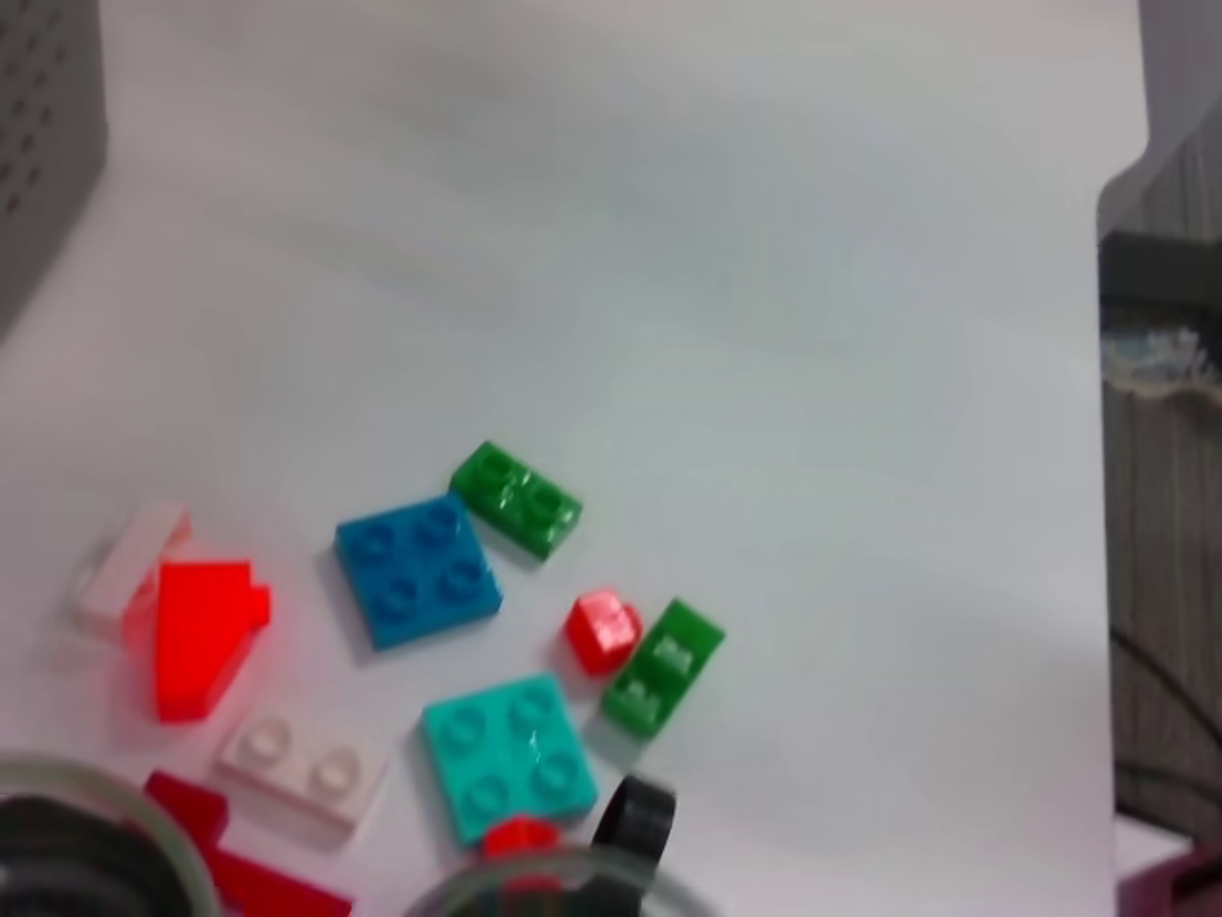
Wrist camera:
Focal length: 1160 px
In a smallest-to-largest lineup, would putting the bright red block seen at [604, 625] before the blue block seen at [413, 562] be a mistake?
no
Suppose the bright red block seen at [604, 625] and the blue block seen at [413, 562] traded containers that were each made to measure. Which would end up not fitting, the bright red block seen at [604, 625] or the blue block seen at [413, 562]?
the blue block
